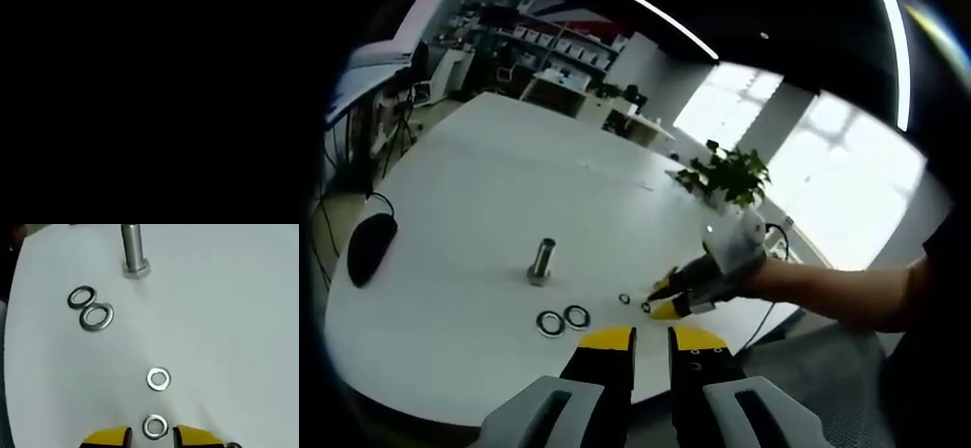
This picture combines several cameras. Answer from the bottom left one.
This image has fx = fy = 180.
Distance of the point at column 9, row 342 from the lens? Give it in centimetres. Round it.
In camera coordinates, the point at column 9, row 342 has a depth of 17 centimetres.

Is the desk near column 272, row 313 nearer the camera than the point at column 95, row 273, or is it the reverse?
Between the desk near column 272, row 313 and the point at column 95, row 273, the one more in the foreground is the desk near column 272, row 313.

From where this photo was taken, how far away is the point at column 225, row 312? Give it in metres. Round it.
The distance between the lens and the point at column 225, row 312 is 0.18 metres.

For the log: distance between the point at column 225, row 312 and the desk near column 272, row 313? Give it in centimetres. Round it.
The point at column 225, row 312 and the desk near column 272, row 313 sit about 6 centimetres from each other.

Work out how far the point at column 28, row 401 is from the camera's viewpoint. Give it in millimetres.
Seen from the camera, the point at column 28, row 401 lies at a depth of 138 millimetres.

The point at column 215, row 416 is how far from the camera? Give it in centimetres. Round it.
In camera coordinates, the point at column 215, row 416 has a depth of 13 centimetres.

